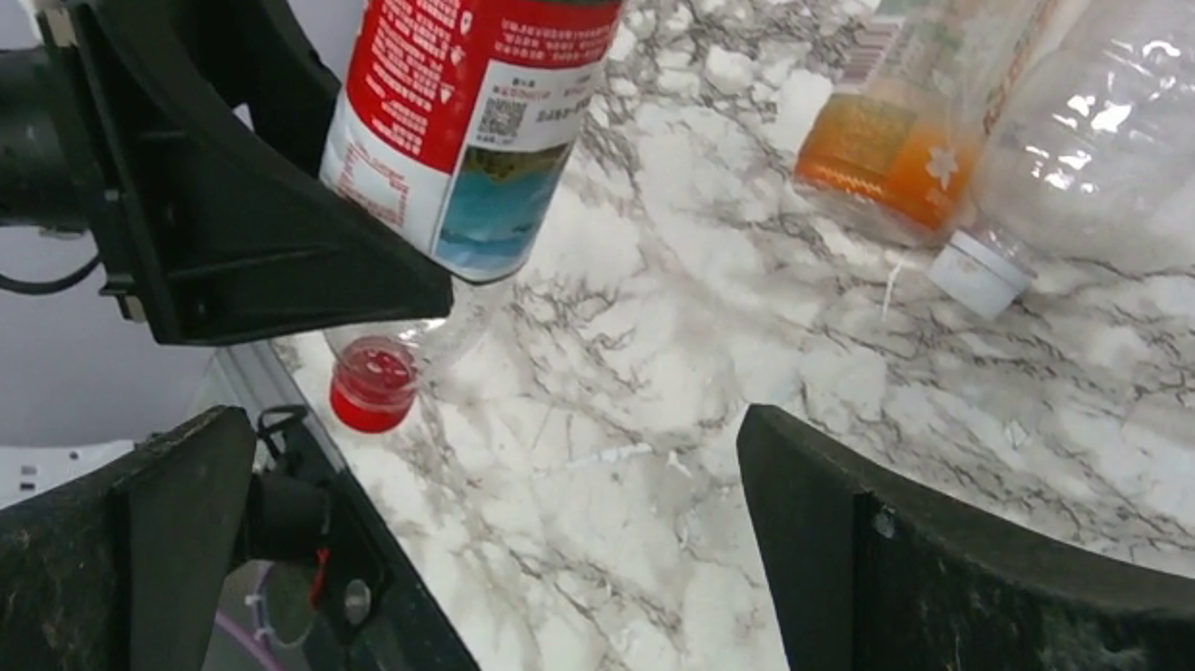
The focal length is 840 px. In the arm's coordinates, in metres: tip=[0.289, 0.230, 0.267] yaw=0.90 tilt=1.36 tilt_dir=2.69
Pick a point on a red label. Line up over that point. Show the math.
Red label: at (451, 22)
Going straight down, the gripper lands at: (985, 539)
Error right in the picture ≈ -0.009 m
Error up in the picture ≈ 0.094 m
Picture right, in the arm's axes = (cos(yaw), sin(yaw)) = (cos(0.90), sin(0.90)) = (0.622, 0.783)
Picture up, in the arm's axes = (-sin(yaw), cos(yaw)) = (-0.783, 0.622)
Move = error right × picture right + error up × picture up = -0.009 × (0.622, 0.783) + 0.094 × (-0.783, 0.622) = (-0.079, 0.051) m
Goal = tip + move = (0.289, 0.230) + (-0.079, 0.051) = (0.210, 0.281) m
Length of the move = √((-0.079)² + 0.051²) = 0.094 m
Lined up before moving (within 0.02 m)? 0.094 ≥ 0.02, so no
